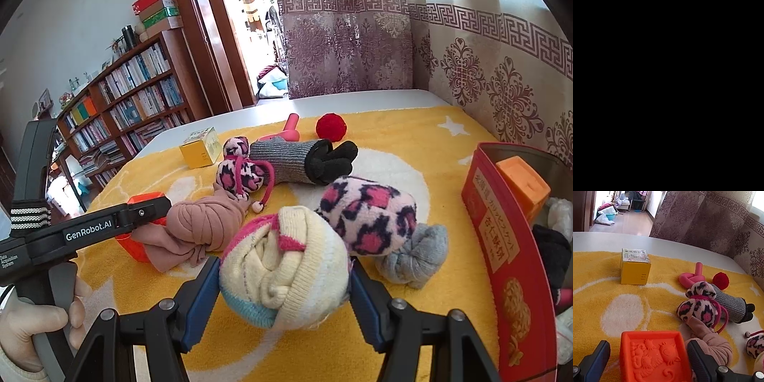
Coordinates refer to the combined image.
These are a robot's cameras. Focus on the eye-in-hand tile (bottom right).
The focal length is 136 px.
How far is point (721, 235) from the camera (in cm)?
45.1
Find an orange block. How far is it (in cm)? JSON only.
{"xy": [655, 363], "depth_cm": 9.7}
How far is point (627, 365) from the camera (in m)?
0.090
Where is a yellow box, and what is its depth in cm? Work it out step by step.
Position in the image: (635, 268)
Endpoints: (620, 266), (650, 267)
Span in the image = sqrt((650 - 620)^2 + (267 - 266)^2) = 30 px
Actual span: about 4.6 cm
Distance = focal length * actual span / span in the image = 136 * 4.6 / 30 = 20.9 cm
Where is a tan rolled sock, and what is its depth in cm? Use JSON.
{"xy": [712, 347], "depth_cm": 13.2}
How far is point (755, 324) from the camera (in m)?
0.240
